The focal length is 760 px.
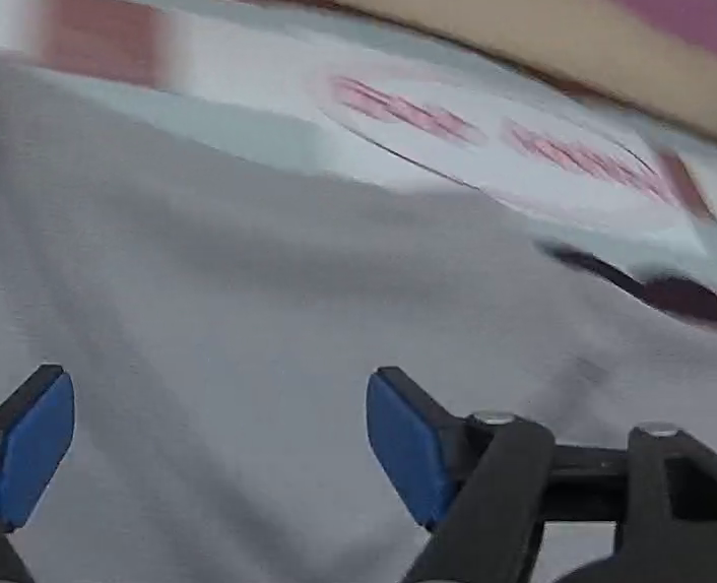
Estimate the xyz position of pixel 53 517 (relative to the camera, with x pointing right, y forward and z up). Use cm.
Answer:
(-7.8, 18.4, -6.2)

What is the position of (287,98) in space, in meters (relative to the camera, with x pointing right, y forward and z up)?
(-0.032, 0.347, 0.090)

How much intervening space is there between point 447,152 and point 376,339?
0.141 metres

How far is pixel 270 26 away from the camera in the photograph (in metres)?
0.374

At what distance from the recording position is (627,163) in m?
0.472

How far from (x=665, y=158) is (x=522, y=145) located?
15.5cm

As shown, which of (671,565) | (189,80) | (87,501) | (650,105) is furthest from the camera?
(650,105)

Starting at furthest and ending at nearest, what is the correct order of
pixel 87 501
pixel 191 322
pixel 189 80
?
pixel 189 80 > pixel 191 322 > pixel 87 501

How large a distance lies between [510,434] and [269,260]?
181mm

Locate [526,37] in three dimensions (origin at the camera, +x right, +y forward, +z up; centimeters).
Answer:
(11.4, 46.6, 16.0)

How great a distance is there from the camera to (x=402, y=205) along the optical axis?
0.326 metres

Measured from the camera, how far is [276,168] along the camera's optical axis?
1.018ft

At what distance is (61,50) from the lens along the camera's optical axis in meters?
0.297

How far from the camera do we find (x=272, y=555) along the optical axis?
0.208 metres

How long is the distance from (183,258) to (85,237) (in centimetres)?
3.5

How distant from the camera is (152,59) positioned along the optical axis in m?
0.319

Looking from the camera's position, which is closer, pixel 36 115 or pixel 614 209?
pixel 36 115

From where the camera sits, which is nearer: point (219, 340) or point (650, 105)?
point (219, 340)

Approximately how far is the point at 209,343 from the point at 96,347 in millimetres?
38

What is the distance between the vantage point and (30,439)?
107 millimetres

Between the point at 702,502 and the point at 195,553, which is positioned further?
the point at 195,553

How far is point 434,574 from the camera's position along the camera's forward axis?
2.84 inches

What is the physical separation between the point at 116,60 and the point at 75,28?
1.03 inches
